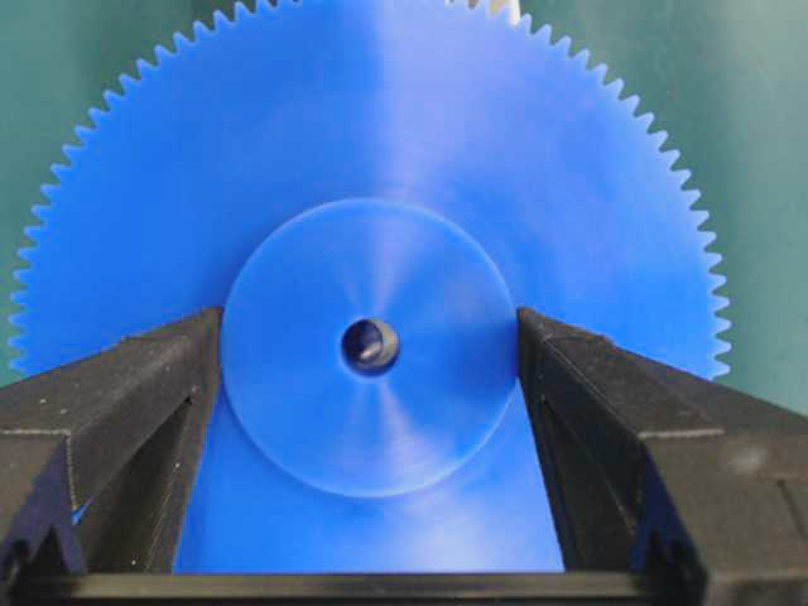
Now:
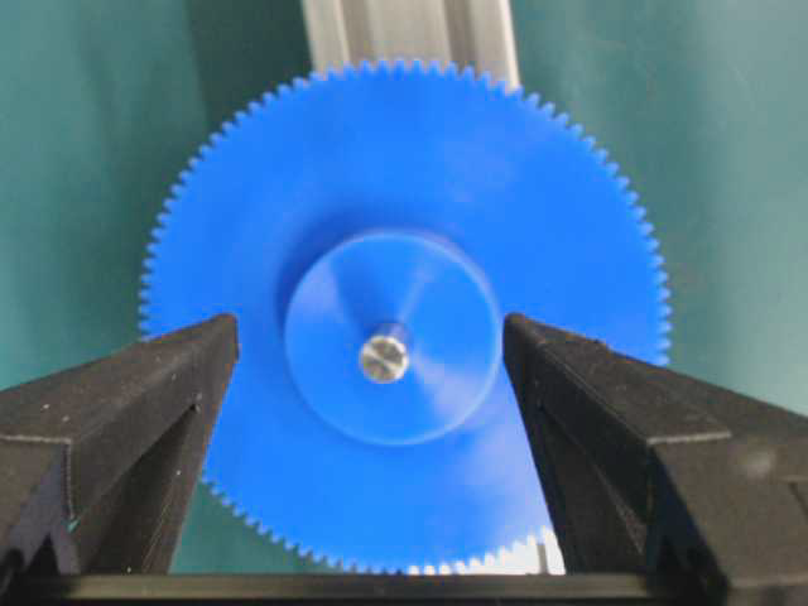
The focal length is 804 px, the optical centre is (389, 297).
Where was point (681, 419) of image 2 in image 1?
on the gripper
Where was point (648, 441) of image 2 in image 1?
on the gripper
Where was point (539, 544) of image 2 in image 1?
hidden
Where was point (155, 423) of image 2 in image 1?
on the gripper
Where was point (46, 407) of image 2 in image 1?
on the gripper
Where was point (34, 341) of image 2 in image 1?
out of view
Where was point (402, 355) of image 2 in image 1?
moved
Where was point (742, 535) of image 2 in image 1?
on the gripper
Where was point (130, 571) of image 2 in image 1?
on the gripper
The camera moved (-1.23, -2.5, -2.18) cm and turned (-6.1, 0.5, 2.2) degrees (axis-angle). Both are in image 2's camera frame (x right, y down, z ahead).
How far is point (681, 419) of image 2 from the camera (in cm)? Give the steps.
In image 1: it moves with the camera, so can't triangulate
Depth ≈ 10.0 cm
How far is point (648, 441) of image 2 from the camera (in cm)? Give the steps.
In image 1: it moves with the camera, so can't triangulate
Depth ≈ 9.5 cm
